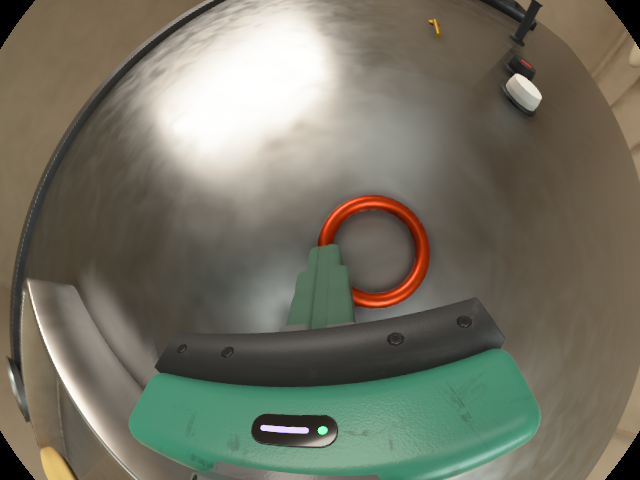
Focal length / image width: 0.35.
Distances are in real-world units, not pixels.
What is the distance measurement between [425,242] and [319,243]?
0.262 ft

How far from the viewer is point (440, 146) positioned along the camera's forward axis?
0.19 meters

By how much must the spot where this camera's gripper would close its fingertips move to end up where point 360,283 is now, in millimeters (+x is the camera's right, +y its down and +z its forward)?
(25, 20, 12)

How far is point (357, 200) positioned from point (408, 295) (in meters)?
0.08

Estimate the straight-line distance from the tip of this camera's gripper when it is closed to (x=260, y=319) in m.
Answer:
0.07

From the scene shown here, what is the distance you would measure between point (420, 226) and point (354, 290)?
0.07 metres

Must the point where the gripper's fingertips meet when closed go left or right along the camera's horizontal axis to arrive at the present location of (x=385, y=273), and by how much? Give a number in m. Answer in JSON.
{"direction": "right", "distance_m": 0.045}

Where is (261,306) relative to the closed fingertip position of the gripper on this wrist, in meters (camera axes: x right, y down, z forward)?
(-0.050, 0.039, 0.012)

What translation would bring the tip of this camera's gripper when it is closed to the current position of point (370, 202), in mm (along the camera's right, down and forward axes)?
(34, -41, 14)

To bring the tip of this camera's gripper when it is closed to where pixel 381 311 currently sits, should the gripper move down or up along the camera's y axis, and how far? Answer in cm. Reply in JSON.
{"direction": "down", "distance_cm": 4.1}

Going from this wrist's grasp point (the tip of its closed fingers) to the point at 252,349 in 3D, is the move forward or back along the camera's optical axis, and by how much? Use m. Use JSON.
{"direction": "back", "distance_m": 0.092}

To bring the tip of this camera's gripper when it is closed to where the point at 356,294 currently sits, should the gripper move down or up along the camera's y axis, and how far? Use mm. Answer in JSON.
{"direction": "down", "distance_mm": 25}

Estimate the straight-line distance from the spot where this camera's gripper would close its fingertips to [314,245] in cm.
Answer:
2.4

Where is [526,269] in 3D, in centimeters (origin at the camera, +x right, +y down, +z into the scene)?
(20.5, 2.9, 15.5)

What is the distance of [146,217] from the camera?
19.1 centimetres

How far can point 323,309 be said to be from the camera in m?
0.09

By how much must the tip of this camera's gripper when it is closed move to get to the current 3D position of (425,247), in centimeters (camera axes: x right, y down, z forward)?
(7.4, -0.7, 0.3)

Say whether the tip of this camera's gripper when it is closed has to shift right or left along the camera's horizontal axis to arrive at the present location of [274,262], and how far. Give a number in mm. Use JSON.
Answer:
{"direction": "left", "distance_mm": 40}

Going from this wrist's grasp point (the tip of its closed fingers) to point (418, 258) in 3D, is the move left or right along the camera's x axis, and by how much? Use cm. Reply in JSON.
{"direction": "right", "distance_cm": 6.9}

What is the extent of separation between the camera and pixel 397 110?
0.661 ft
